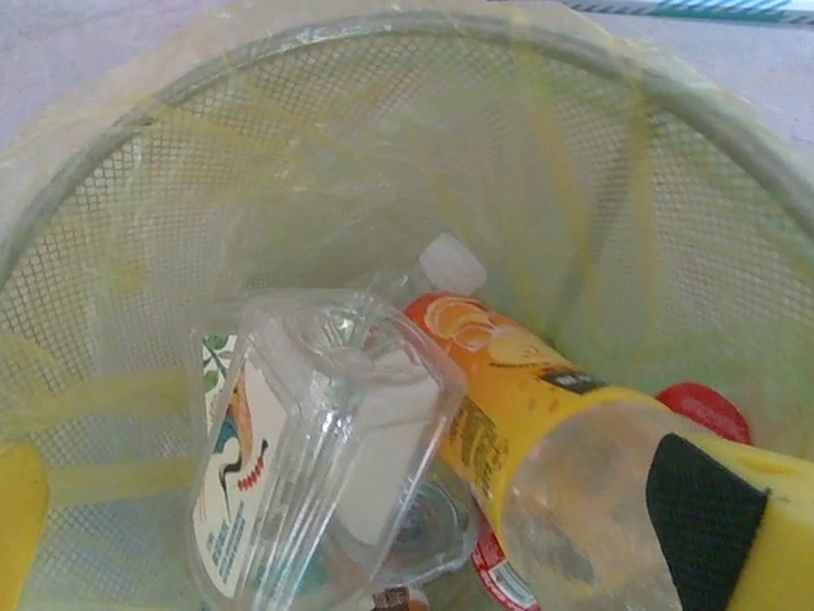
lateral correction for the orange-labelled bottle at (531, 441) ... Right.
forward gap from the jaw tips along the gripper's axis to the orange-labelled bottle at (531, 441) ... 2 inches.
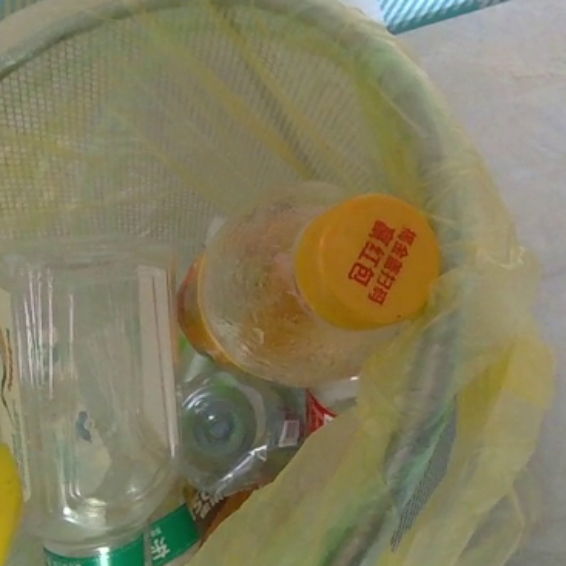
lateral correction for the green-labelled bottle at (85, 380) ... Left.
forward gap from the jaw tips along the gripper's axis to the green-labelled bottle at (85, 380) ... 4 inches.
